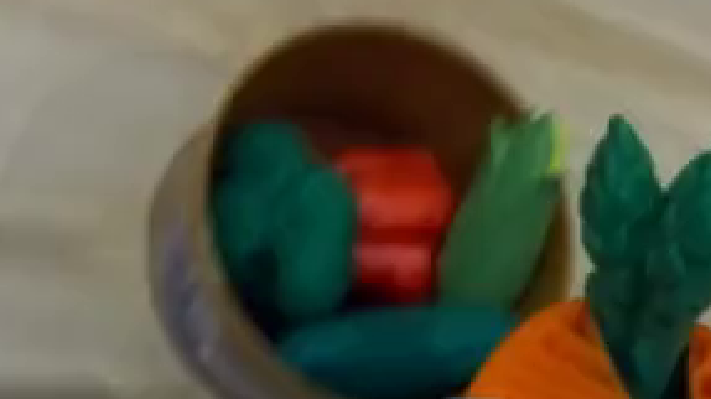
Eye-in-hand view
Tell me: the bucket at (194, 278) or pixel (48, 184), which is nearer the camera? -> The bucket at (194, 278)
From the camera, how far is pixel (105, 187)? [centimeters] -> About 36.9 cm
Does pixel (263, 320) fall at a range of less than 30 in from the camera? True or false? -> True
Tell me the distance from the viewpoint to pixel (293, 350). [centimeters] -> About 30.4 cm
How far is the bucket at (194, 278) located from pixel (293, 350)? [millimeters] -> About 41 mm
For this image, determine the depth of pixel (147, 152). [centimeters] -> About 38.0 cm
